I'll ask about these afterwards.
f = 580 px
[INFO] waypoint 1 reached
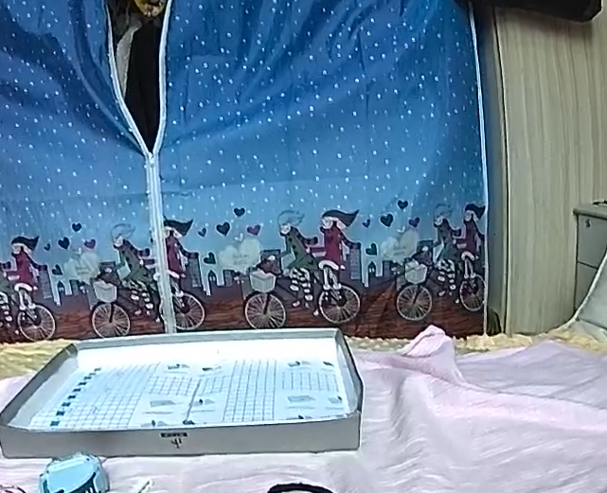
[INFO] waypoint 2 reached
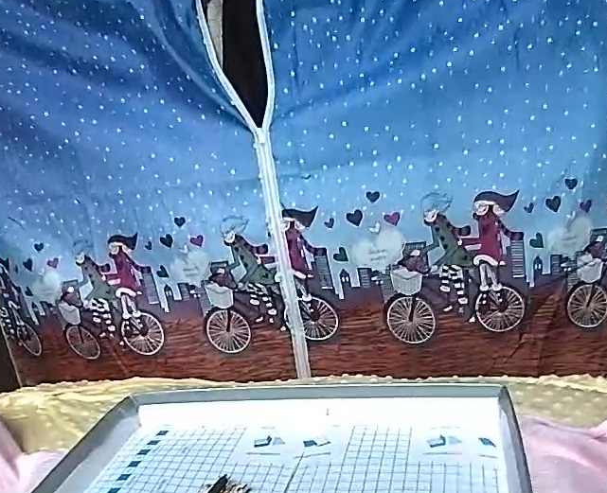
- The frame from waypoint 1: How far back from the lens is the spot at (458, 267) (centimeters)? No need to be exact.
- 140 centimetres
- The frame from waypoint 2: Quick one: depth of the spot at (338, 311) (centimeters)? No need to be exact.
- 111 centimetres
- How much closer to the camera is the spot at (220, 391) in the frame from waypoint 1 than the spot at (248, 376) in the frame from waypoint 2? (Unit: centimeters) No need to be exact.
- 57 centimetres
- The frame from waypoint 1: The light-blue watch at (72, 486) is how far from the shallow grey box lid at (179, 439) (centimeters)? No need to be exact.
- 11 centimetres
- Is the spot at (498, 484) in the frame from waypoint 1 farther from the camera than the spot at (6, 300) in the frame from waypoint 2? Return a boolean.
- false
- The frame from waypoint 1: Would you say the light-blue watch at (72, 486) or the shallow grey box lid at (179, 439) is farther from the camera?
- the shallow grey box lid
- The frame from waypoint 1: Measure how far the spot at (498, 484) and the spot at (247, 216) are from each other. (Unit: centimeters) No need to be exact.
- 96 centimetres
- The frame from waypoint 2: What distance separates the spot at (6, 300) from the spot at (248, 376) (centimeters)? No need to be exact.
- 64 centimetres
